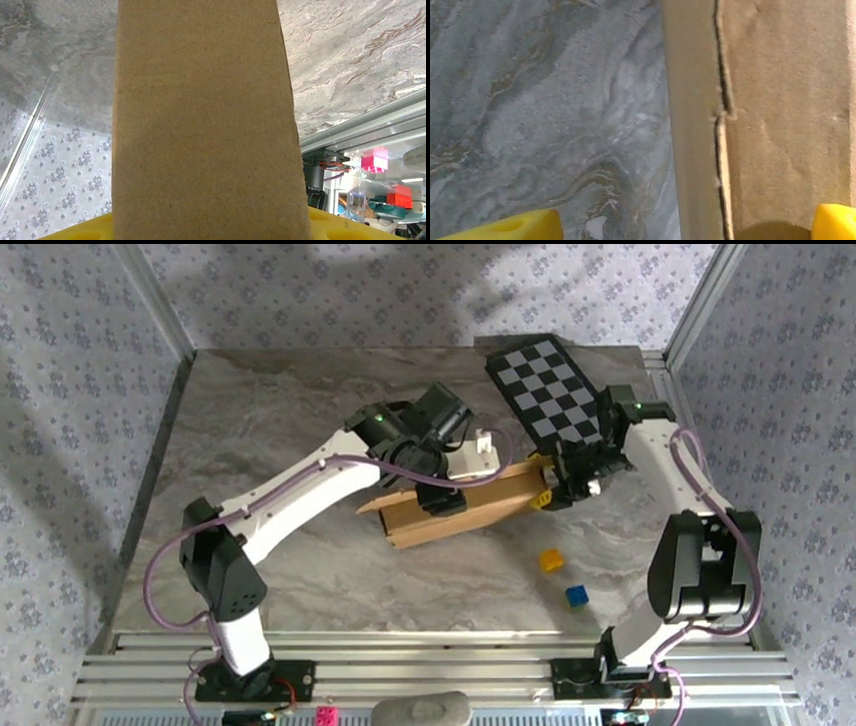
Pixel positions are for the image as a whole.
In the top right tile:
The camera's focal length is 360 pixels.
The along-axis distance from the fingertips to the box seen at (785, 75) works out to 1.2 centimetres.
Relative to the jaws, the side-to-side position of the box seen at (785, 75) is 2.4 centimetres right.
